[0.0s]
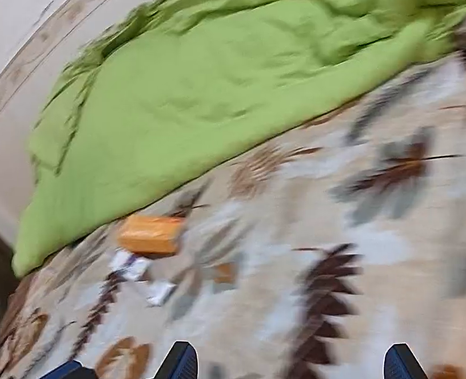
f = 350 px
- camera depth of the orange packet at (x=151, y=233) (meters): 0.494
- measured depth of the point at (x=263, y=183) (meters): 0.509
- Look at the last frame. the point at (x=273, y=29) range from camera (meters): 0.683
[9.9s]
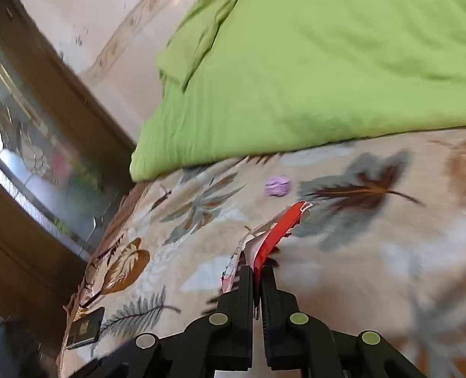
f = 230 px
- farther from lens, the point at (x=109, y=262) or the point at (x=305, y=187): point at (x=109, y=262)
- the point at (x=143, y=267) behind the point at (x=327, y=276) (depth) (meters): 0.182
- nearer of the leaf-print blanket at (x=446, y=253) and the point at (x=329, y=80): leaf-print blanket at (x=446, y=253)
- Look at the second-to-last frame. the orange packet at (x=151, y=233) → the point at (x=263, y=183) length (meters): 0.176
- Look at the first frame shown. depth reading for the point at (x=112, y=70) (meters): 0.815
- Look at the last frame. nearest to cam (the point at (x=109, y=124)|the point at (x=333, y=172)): point at (x=333, y=172)
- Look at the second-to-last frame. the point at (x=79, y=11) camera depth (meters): 0.926
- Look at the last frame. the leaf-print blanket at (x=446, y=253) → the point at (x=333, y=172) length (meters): 0.178
